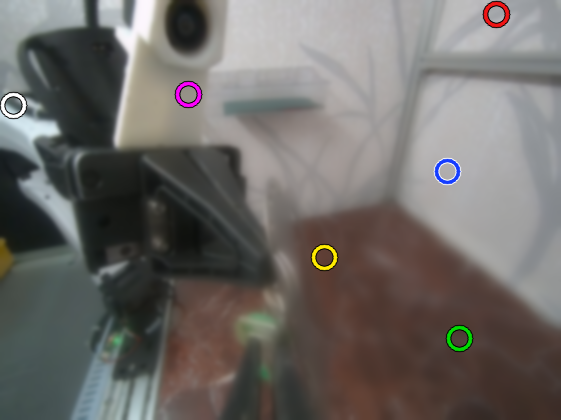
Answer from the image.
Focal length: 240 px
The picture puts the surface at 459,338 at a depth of 447 millimeters.
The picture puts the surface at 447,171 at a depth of 671 millimeters.
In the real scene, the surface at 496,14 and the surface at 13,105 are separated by 852 millimeters, point to point.
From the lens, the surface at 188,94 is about 130 millimeters away.
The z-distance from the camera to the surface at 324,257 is 624 millimeters.
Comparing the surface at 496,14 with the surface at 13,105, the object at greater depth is the surface at 496,14.
